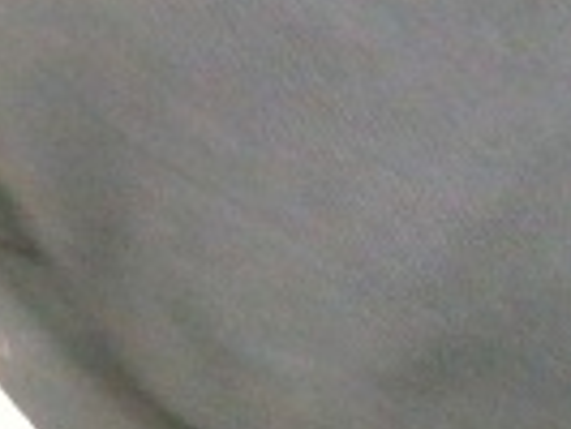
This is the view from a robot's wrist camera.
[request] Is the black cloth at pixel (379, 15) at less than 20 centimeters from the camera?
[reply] yep
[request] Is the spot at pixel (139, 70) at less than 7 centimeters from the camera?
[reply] nope
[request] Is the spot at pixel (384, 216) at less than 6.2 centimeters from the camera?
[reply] nope
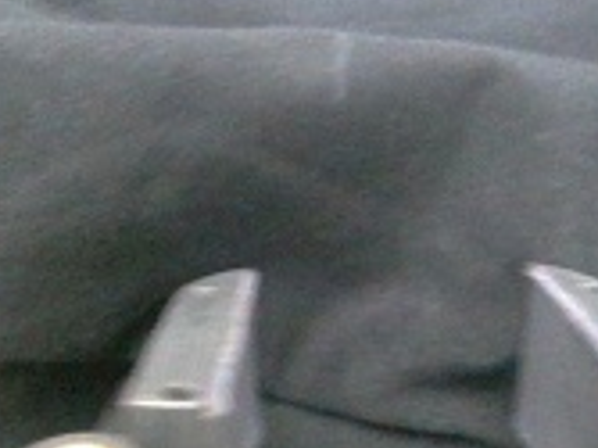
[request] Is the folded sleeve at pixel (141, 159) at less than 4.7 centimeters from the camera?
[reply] nope
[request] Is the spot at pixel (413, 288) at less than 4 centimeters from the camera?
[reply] nope
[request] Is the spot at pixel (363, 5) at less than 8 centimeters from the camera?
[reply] nope
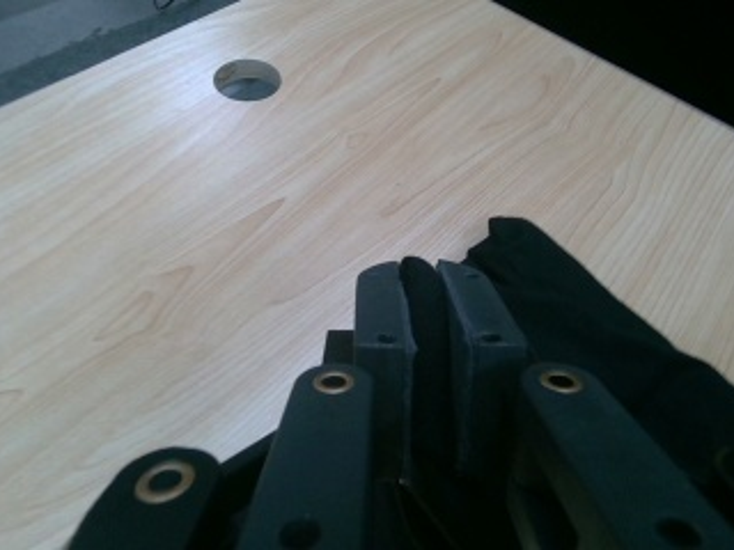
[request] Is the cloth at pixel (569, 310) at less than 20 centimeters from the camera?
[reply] nope
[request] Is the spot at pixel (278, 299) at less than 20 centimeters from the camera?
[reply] nope
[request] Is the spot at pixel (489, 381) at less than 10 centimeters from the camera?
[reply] yep
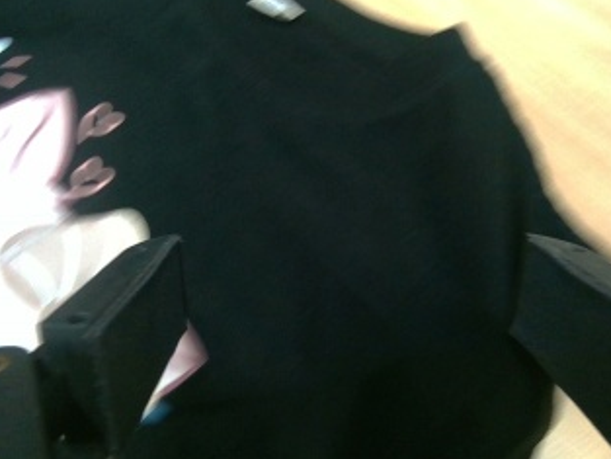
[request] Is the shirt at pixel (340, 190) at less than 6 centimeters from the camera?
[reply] nope
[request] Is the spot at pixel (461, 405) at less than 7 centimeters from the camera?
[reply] nope
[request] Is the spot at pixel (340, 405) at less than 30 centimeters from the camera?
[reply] yep
